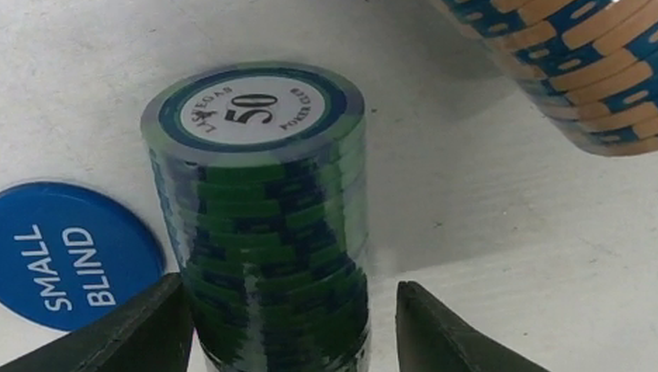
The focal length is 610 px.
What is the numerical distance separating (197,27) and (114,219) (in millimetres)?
53

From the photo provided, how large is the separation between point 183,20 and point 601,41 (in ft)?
0.251

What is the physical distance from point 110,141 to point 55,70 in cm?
1.9

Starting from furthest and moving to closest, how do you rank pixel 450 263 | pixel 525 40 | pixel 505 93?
pixel 450 263 > pixel 505 93 > pixel 525 40

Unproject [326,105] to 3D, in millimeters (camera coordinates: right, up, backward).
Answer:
(0, 14, -108)

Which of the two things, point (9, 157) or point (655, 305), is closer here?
point (9, 157)

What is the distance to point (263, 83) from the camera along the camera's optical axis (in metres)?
0.117

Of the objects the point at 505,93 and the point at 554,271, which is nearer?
the point at 505,93

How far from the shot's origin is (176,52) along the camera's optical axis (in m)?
0.125

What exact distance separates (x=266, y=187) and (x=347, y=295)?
0.104 feet

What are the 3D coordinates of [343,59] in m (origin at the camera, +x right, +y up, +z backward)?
(0.003, 0.026, -0.126)

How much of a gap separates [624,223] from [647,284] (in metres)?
0.024

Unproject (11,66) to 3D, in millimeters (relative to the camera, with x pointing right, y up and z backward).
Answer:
(-66, 25, -126)

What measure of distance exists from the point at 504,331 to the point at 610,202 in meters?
0.049

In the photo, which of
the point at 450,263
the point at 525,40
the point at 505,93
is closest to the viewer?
the point at 525,40

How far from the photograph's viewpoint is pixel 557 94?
9.5cm

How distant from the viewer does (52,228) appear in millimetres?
146

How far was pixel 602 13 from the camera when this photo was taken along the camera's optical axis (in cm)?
8.2

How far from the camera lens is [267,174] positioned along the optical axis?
0.095 m

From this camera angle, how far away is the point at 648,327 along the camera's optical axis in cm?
17.3

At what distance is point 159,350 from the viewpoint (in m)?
0.117

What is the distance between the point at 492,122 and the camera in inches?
5.30

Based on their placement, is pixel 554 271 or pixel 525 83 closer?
pixel 525 83
